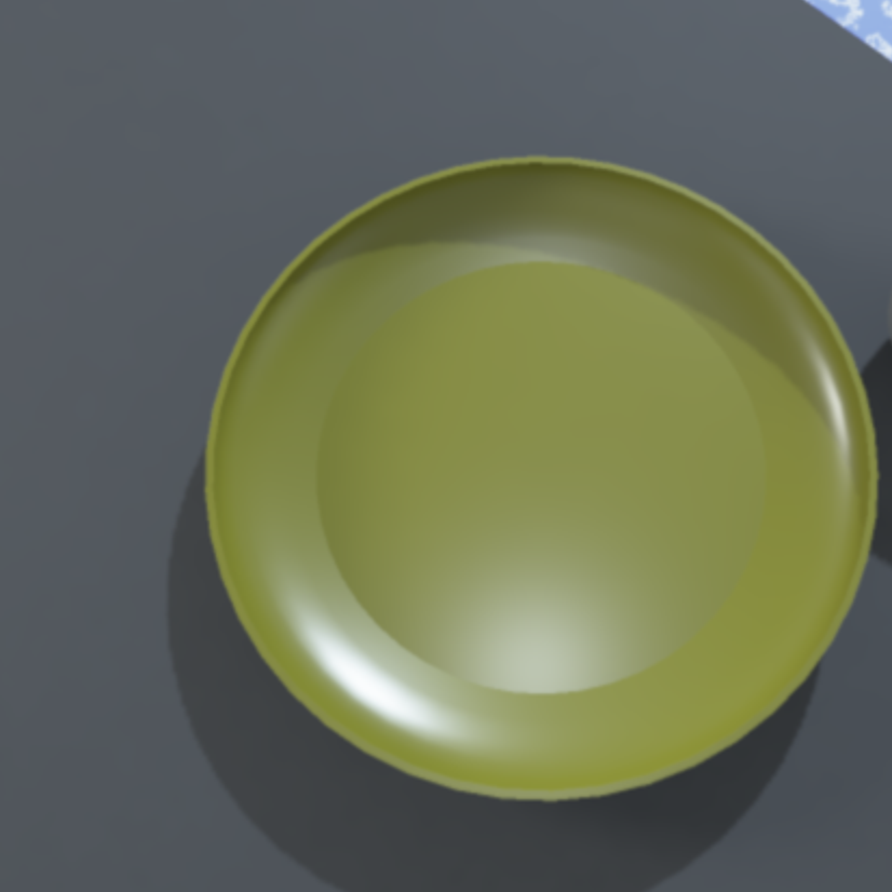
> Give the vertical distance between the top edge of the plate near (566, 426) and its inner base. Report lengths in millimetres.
26
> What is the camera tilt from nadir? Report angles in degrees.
19
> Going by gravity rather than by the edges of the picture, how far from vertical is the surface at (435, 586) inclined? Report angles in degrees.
90
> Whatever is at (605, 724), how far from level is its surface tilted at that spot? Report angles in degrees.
25
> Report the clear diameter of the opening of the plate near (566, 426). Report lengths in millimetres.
257
